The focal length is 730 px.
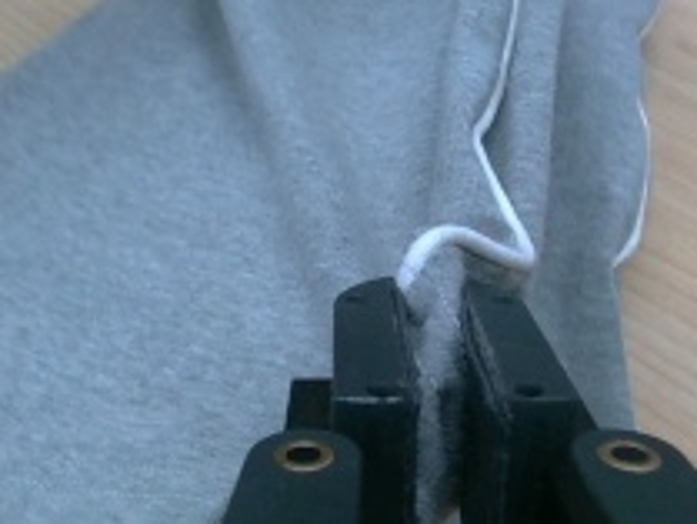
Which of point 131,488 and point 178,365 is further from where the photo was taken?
point 178,365

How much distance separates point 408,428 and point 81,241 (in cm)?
15.3

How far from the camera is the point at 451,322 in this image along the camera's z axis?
0.113 meters

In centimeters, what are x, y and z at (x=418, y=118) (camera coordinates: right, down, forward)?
(2.0, -4.1, 21.0)

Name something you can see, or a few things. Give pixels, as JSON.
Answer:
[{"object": "white cord", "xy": [528, 248]}]

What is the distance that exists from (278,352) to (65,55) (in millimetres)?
145

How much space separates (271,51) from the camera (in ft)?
0.748

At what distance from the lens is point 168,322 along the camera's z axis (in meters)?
0.188

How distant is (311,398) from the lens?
92 millimetres

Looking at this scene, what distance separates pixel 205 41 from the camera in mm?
253

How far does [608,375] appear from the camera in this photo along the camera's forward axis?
171mm

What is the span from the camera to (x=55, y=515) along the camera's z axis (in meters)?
0.152

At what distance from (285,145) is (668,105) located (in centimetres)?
13.7

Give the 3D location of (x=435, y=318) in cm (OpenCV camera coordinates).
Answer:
(1.4, 0.9, 11.5)

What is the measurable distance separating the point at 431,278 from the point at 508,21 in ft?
0.329

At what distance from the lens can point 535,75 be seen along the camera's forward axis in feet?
0.605

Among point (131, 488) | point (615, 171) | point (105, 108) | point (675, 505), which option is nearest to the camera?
point (675, 505)

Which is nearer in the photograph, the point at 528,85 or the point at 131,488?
the point at 131,488
